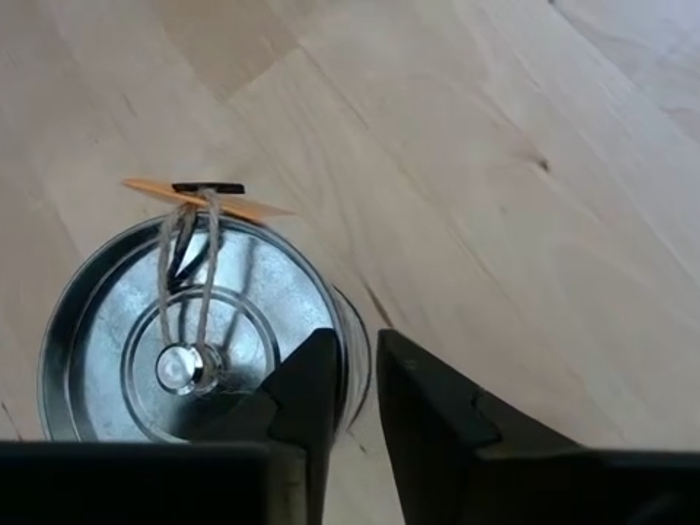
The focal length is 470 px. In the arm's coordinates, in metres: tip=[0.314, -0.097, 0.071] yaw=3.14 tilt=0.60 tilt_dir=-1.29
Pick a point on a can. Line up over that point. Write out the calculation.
Can: pixel (118, 395)
Going straight down, the gripper lands at: (374, 361)
Offset right in the picture ≈ -0.069 m
Offset up in the picture ≈ -0.011 m
Picture right, in the arm's axes = (cos(yaw), sin(yaw)) = (cos(3.14), sin(3.14)) = (-1.000, 0.002)
Picture up, in the arm's axes = (-sin(yaw), cos(yaw)) = (-0.002, -1.000)
Move = offset right × picture right + offset up × picture up = -0.069 × (-1.000, 0.002) + (-0.011) × (-0.002, -1.000) = (0.069, 0.011) m
Goal = tip + move = (0.314, -0.097) + (0.069, 0.011) = (0.383, -0.086) m
Length of the move = √(0.069² + 0.011²) = 0.070 m
Lined up before moving (within 0.02 m)? 0.070 ≥ 0.02, so no
